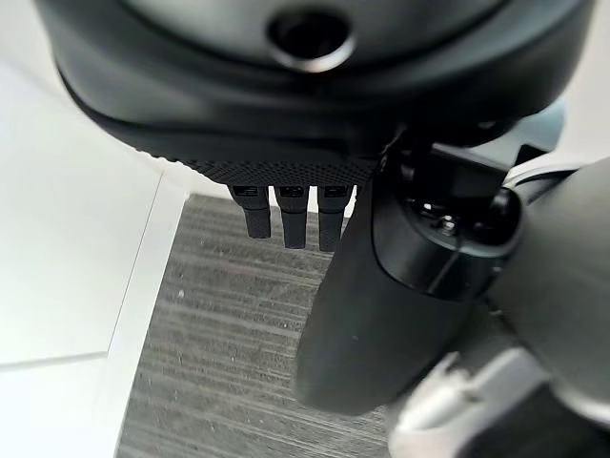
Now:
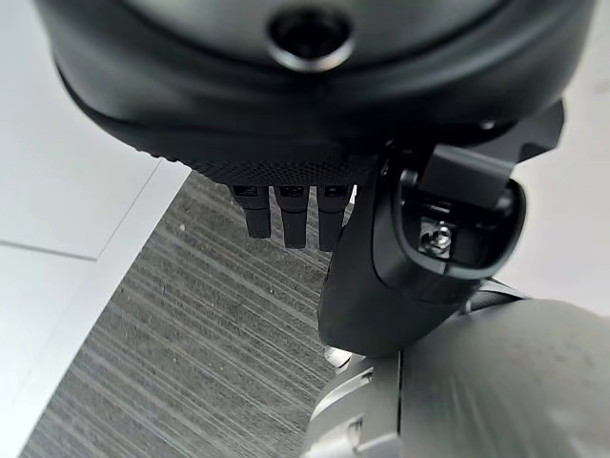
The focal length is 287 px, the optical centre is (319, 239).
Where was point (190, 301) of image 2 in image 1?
[209, 363]
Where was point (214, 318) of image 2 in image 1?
[239, 372]
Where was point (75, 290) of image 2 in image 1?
[95, 390]
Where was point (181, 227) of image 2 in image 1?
[180, 293]
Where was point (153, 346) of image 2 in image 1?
[187, 422]
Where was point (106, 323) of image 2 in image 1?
[134, 414]
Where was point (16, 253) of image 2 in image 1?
[25, 371]
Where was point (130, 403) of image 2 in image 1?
out of view
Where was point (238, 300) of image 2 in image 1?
[256, 345]
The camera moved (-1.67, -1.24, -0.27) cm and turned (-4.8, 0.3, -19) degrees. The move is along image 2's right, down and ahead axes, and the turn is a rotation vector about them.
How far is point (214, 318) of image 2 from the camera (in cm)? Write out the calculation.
In image 1: (239, 372)
Lens distortion: small
Without the rotation = (239, 372) rotated by (4.8, -0.3, 19) degrees = (206, 312)
Parallax in x = 206 - 214 = -8 px, too small to triangulate
Depth by eye ~ 60.0 cm
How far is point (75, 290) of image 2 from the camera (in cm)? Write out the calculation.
In image 1: (95, 390)
Lens distortion: small
Without the rotation = (95, 390) rotated by (4.8, -0.3, 19) degrees = (67, 284)
Parallax in x = 67 - 75 = -8 px, too small to triangulate
Depth by eye ~ 56.7 cm
